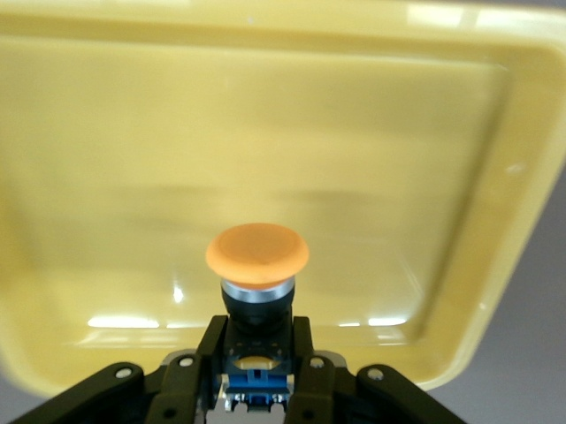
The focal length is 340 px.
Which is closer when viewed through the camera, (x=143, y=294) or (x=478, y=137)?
(x=478, y=137)

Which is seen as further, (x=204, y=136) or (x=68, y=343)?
(x=68, y=343)

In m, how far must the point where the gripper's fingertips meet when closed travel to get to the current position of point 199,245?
0.087

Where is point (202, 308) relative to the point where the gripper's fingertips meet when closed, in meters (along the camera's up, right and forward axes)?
(-0.011, -0.051, 0.090)

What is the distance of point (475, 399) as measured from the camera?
32.9 cm

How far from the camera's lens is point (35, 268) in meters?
0.224

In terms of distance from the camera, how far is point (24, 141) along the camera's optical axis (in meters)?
0.188

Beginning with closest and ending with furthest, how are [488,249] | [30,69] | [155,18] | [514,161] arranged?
[155,18] → [30,69] → [514,161] → [488,249]

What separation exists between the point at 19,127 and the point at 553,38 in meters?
0.271

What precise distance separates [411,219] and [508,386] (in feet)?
0.739

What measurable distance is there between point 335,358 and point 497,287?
0.155 meters

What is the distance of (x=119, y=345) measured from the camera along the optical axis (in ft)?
0.873

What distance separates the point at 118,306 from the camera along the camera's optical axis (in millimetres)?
247

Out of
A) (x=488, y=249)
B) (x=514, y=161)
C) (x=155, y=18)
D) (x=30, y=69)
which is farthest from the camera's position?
(x=488, y=249)

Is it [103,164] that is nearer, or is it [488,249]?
[103,164]

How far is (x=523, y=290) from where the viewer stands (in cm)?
26.4

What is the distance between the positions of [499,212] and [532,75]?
7.9 centimetres

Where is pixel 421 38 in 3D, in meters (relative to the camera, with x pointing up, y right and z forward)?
(0.081, 0.063, 0.157)

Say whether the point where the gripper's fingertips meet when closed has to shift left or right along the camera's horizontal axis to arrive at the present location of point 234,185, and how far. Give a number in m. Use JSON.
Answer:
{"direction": "left", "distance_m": 0.020}

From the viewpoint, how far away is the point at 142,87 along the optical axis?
178mm

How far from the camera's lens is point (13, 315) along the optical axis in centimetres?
21.8

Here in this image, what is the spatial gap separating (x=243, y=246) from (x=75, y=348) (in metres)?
0.214

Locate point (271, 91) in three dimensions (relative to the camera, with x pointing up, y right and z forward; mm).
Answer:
(66, -8, 183)

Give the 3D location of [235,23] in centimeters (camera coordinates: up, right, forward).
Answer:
(8.1, -2.1, 14.5)

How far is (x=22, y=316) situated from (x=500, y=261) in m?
0.312

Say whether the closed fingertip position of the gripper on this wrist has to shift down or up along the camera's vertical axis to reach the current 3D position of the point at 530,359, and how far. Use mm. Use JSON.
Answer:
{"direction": "down", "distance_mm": 72}

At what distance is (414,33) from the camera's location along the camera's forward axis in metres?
0.154
